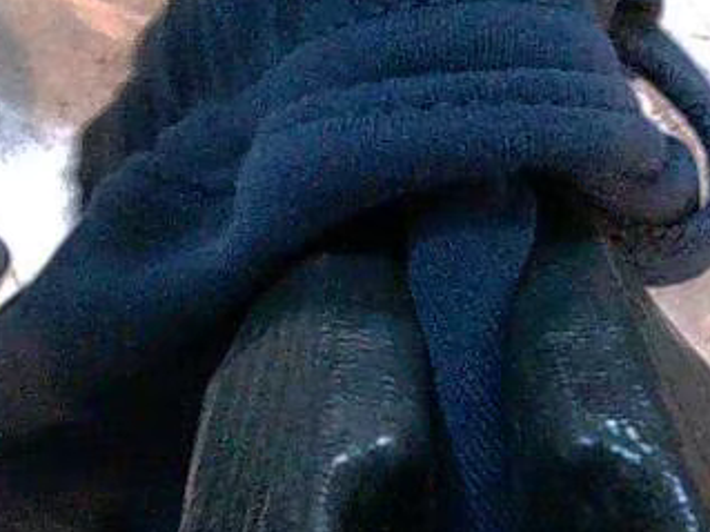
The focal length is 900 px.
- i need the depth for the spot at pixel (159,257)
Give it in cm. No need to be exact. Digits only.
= 9
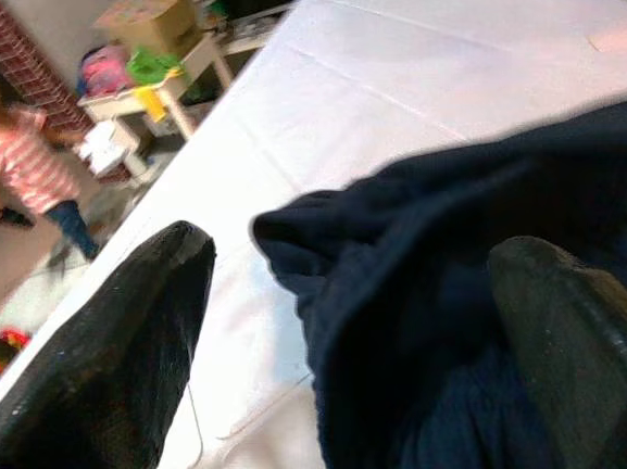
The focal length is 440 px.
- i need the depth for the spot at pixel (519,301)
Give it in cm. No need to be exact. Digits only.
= 9
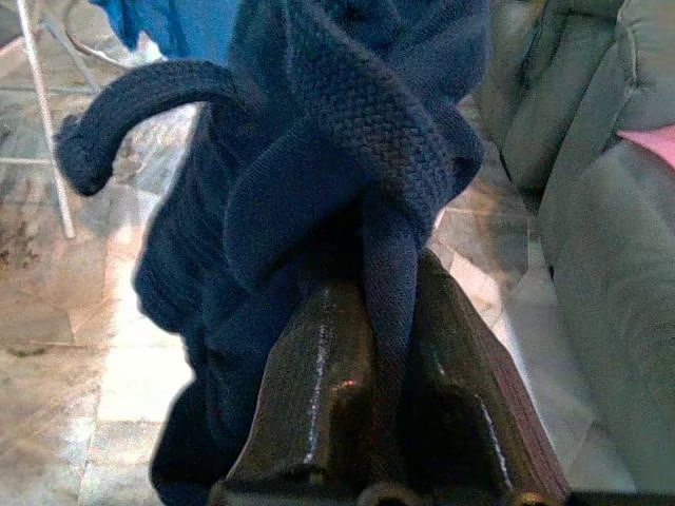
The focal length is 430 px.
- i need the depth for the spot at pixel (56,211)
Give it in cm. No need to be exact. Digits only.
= 108
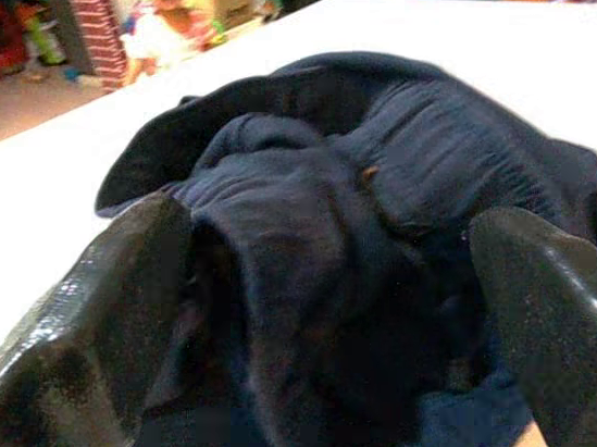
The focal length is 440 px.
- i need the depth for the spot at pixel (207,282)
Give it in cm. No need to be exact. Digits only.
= 10
